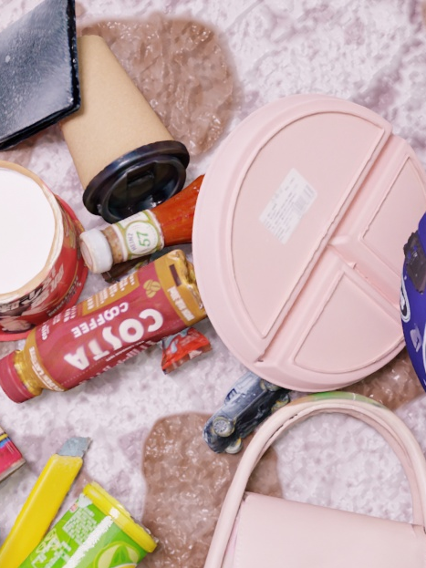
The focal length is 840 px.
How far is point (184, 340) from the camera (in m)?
0.671
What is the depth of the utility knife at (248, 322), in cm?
69.0
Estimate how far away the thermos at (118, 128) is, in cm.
67.7
